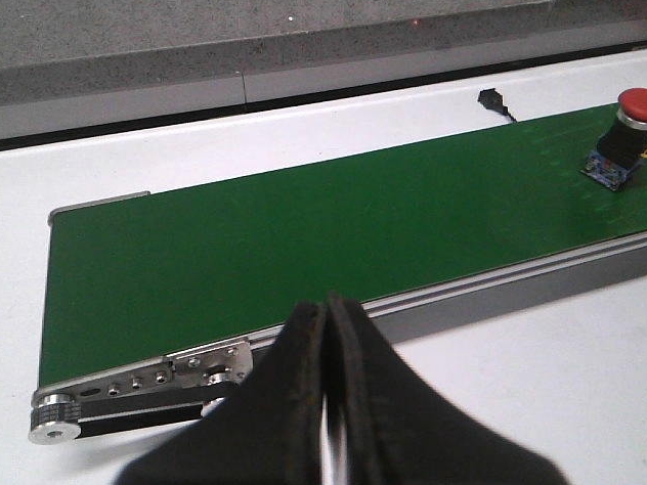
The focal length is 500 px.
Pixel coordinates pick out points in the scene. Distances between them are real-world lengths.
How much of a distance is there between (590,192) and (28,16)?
1.954 ft

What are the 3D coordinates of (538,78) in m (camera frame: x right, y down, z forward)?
(0.277, -0.212, 0.642)

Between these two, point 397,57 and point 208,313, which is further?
point 397,57

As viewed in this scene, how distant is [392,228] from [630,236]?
0.178 metres

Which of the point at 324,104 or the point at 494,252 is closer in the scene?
the point at 494,252

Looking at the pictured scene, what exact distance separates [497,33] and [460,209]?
310 millimetres

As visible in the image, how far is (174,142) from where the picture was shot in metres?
0.559

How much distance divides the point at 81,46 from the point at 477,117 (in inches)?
17.29

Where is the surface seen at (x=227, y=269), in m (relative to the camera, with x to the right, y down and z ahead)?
(-0.069, 0.020, 0.365)

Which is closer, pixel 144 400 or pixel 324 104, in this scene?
pixel 144 400

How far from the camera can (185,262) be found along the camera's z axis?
1.209 feet

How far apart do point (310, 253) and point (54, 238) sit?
19.4cm

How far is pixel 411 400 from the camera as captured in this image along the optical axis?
0.075 meters

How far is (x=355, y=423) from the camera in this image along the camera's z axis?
0.240 ft

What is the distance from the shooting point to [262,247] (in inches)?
14.86

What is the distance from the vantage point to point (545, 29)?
60.7cm

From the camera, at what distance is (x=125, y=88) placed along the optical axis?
20.96 inches

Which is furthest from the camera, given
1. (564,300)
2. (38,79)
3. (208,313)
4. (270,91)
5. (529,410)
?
(270,91)

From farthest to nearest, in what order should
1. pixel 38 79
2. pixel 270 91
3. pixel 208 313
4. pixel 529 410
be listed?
pixel 270 91 > pixel 38 79 > pixel 529 410 > pixel 208 313

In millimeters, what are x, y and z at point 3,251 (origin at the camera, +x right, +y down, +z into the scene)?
(-291, 8, 461)

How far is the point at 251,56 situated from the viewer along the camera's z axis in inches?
21.12

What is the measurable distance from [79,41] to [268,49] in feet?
0.634

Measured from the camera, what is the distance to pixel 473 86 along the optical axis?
0.629 m
